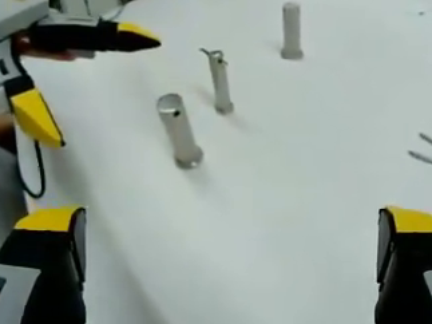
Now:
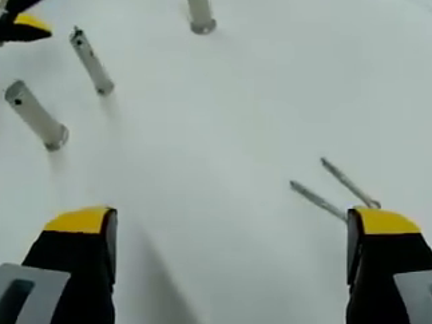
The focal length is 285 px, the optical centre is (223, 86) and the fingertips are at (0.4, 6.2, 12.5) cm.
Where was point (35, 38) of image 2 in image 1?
[139, 48]
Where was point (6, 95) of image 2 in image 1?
[156, 107]
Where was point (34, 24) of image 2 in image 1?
[140, 32]
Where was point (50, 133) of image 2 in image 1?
[189, 149]
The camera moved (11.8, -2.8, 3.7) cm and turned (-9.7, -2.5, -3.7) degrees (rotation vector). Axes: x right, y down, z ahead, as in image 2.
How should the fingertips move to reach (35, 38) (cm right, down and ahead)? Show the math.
In image 1: (139, 48)
Lens distortion: too large to triangulate
Depth ~ 25.0 cm
Right of the camera ~ -19.8 cm
Down from the camera ~ -5.1 cm
From the fingertips = (right, down, depth) - fingertips = (-19.8, -5.1, 25.0) - (0.4, 6.2, 12.5) = (-20.2, -11.3, 12.5) cm
Between the fingers? no
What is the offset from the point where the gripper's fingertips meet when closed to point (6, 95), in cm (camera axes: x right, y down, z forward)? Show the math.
In image 1: (156, 107)
Lens distortion: too large to triangulate
Depth ~ 15.8 cm
Right of the camera ~ -15.3 cm
Down from the camera ~ 0.6 cm
From the fingertips = (right, down, depth) - fingertips = (-15.3, 0.6, 15.8) - (0.4, 6.2, 12.5) = (-15.7, -5.6, 3.3) cm
Between the fingers? no
